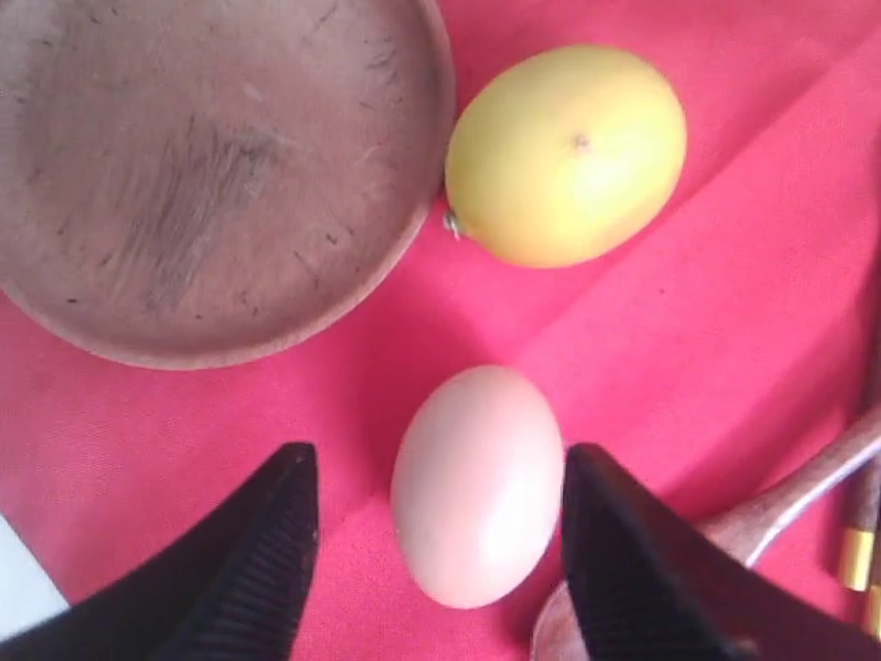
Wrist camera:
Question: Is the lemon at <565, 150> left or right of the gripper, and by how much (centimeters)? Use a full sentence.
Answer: In the left-right direction, the lemon at <565, 150> is displaced from the claw by 2.8 centimeters to the right.

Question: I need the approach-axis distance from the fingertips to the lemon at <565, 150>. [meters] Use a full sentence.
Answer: The approach depth from the fingertips to the lemon at <565, 150> is about 0.054 meters.

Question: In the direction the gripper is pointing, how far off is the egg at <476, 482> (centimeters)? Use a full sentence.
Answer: Measured along the approach axis, the fingertips are short of the egg at <476, 482> by 2.9 centimeters.

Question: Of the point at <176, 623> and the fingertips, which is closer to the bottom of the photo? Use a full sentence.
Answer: The point at <176, 623> is nearer the bottom of the photo than the fingertips.

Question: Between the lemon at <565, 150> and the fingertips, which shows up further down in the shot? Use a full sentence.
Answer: The fingertips are further down in the shot.

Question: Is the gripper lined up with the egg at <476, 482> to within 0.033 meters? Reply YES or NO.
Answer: YES

